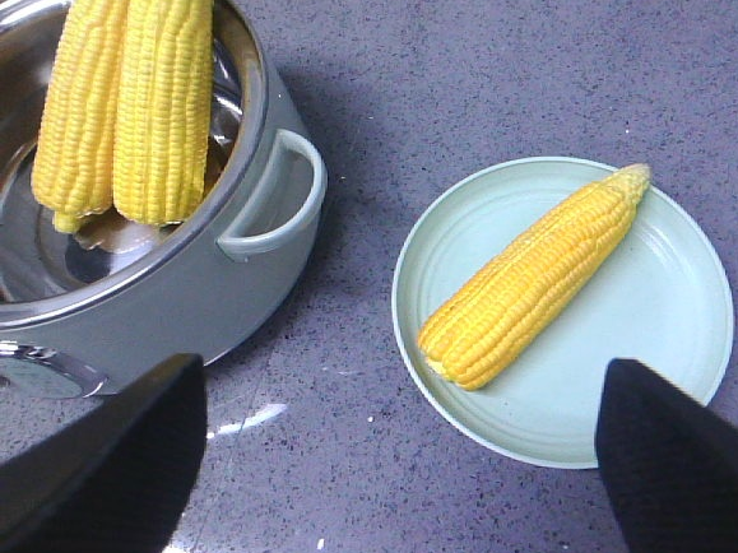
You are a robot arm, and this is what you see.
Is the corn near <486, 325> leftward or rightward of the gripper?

right

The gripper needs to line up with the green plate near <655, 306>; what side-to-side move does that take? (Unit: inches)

right: 6.0 inches

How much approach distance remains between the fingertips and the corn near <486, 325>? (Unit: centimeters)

21.0 centimeters

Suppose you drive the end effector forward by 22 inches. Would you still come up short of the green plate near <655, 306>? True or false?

false

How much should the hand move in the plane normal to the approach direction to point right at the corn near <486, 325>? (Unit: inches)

right: 1.8 inches and down: 3.8 inches

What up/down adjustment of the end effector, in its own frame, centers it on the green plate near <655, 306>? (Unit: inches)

down: 4.0 inches

